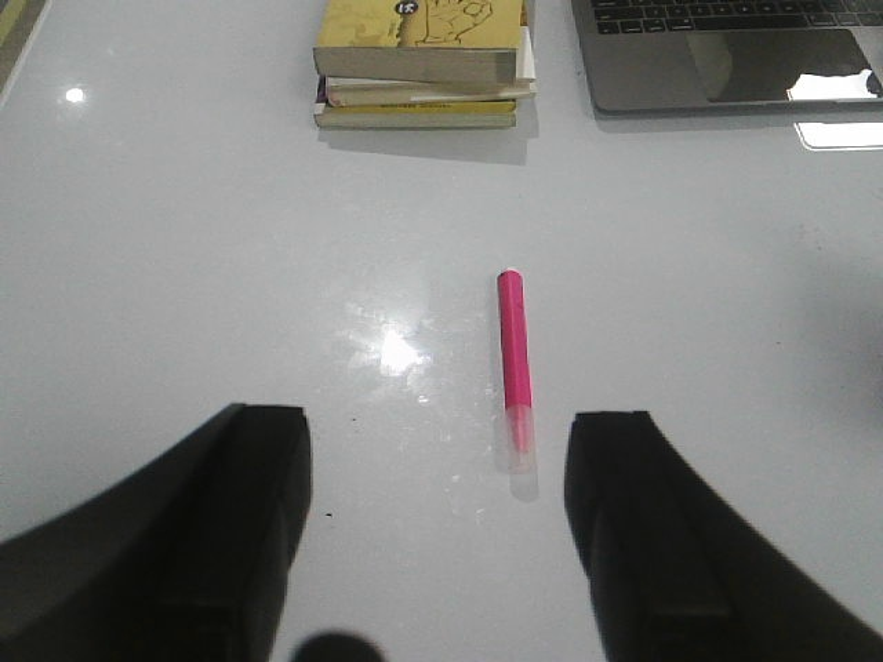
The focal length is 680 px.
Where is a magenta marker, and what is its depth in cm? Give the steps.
Position in the image: (513, 327)
Opposite edges: (509, 269), (523, 471)
Size in pixels = √((523 − 509)² + (471 − 269)²) = 202 px
Actual size ≈ 12.4 cm
Depth = focal length × actual size / size in pixels = 680 × 12.4 / 202 = 41.7 cm
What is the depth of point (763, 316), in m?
0.42
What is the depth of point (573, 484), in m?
0.11
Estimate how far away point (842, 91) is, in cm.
52.1
